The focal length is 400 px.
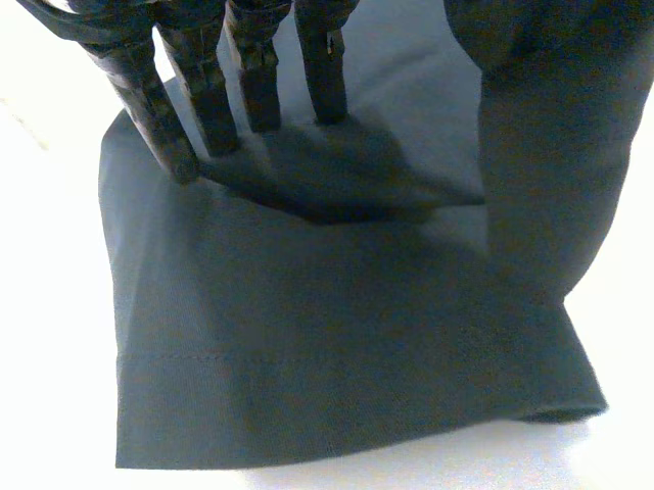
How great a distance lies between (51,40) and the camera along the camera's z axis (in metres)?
0.627

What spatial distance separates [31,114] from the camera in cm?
67.7

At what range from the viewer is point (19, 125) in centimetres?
67.7

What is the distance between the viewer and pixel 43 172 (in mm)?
597

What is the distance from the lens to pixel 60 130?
0.700 m

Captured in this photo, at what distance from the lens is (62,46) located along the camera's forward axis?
0.634 metres

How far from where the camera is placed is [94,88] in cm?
67.6

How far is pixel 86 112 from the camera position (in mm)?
694
